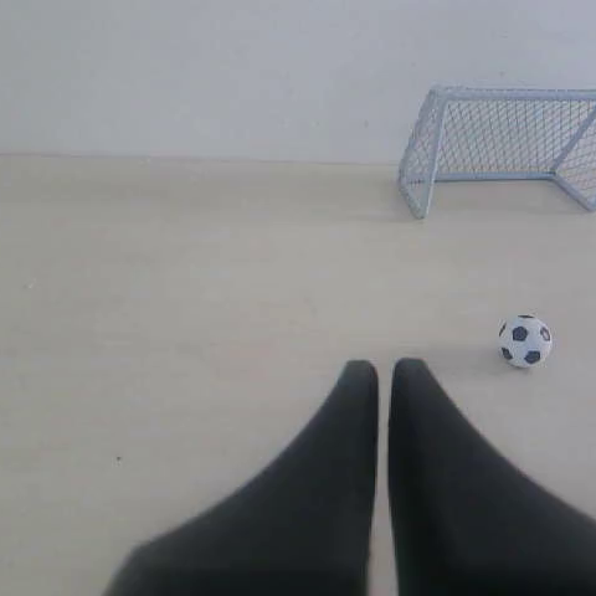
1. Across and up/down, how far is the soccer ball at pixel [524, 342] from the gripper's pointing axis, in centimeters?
8.9 cm to the right and 11.3 cm down.
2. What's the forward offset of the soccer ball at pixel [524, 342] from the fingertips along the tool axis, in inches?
About 10.2 in.
